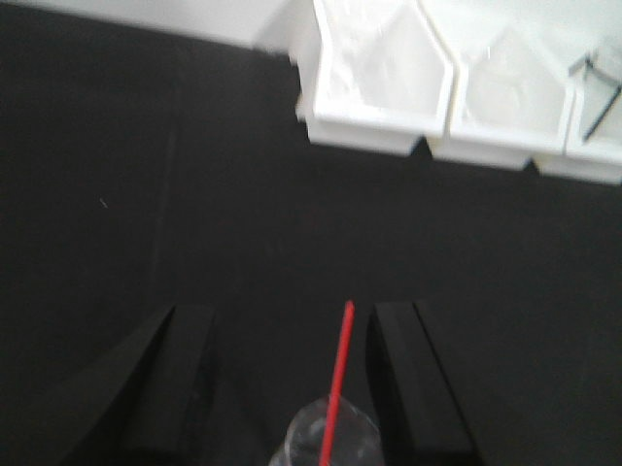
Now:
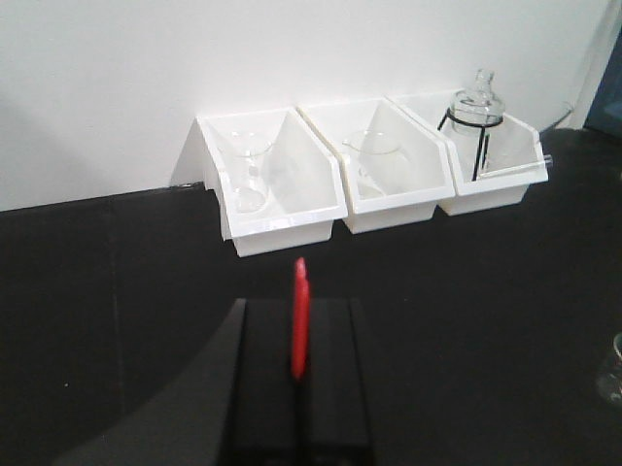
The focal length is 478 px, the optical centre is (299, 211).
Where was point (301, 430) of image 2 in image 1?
on the gripper
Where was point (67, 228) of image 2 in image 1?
[138, 52]
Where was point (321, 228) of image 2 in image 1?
[403, 140]
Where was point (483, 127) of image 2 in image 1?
[620, 89]
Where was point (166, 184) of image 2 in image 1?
[250, 45]
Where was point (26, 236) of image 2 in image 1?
[94, 46]
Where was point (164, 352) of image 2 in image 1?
[212, 208]
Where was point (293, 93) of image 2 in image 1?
out of view
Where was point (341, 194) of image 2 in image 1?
[444, 105]
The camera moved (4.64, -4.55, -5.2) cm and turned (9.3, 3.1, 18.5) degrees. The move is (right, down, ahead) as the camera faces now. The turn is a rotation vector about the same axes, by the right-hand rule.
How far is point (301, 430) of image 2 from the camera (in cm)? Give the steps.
Same point in image 1: it moves with the camera, so can't triangulate
Depth by eye ≈ 7.8 cm
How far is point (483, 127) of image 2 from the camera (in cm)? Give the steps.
Same point in image 1: (620, 89)
Lens distortion: small
With the camera's turn undone = (620, 89) rotated by (-9.3, -3.1, -18.5) degrees = (533, 86)
Disparity in x = 533 - 483 = 50 px
Pixels from centre = 533 - 299 = 234 px
Depth = (focal length × move right - pixels from centre × move ahead) / disparity = (478 × 4.64 - 234 × (-5.2)) / 50 = (2217.92 - (-1216.8)) / 50 = 3434.72 / 50 = 68.7 cm
